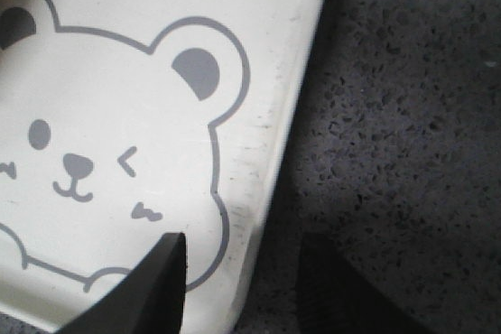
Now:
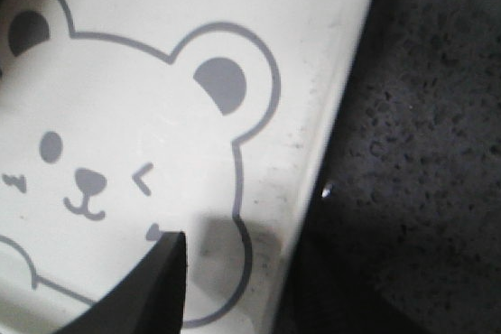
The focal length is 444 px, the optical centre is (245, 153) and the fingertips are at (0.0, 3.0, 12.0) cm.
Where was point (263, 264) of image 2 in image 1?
[239, 234]
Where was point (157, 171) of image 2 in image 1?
[140, 154]
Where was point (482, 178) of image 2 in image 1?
[423, 151]
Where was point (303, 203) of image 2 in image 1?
[273, 178]
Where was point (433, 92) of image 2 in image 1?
[380, 77]
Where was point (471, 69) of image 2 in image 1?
[411, 56]
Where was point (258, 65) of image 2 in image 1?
[230, 54]
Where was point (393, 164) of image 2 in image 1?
[349, 141]
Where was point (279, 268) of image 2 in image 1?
[253, 237]
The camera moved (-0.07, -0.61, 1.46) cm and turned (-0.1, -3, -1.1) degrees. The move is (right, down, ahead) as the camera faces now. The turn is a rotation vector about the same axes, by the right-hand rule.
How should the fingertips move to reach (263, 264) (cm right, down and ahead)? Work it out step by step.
In image 1: (239, 234)
Lens distortion: small
Corrected for the turn = (239, 234) rotated by (0.1, 3, 1.1) degrees = (261, 233)
Parallax in y = 233 - 264 = -31 px
Pixels from centre = 233 - 153 = 80 px
Depth = (focal length * move down - pixels from centre * move ahead) / parallax = (444 * (-0.61) - 80 * 1.46) / (-31) = (-270.84 - 116.8) / (-31) = -387.64 / (-31) = 12.5 cm
Right of the camera = (x - centre x) * depth / focal length = (263 - 245) * 12.5 / 444 = 0.5 cm
Down from the camera = (y - centre y) * depth / focal length = (264 - 153) * 12.5 / 444 = 3.1 cm
Offset = (right, down, depth) - fingertips = (0.5, 3.1, 12.5) - (0.0, 3.0, 12.0) = (0.5, 0.1, 0.5) cm
If I closed now, would that point be between the fingertips? yes
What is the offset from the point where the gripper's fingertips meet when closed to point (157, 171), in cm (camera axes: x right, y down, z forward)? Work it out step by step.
In image 1: (140, 154)
Lens distortion: small
Corrected for the turn = (140, 154) rotated by (0.1, 3, 1.1) degrees = (164, 151)
Parallax in y = 151 - 171 = -20 px
Pixels from centre = 151 - 153 = -2 px
Depth = (focal length * move down - pixels from centre * move ahead) / parallax = (444 * (-0.61) - (-2) * 1.46) / (-20) = (-270.84 - (-2.92)) / (-20) = -267.92 / (-20) = 13.4 cm
Right of the camera = (x - centre x) * depth / focal length = (157 - 245) * 13.4 / 444 = -2.7 cm
Down from the camera = (y - centre y) * depth / focal length = (171 - 153) * 13.4 / 444 = 0.5 cm
Offset = (right, down, depth) - fingertips = (-2.7, 0.5, 13.4) - (0.0, 3.0, 12.0) = (-2.7, -2.5, 1.4) cm
If I closed now, would that point be between the fingertips? no
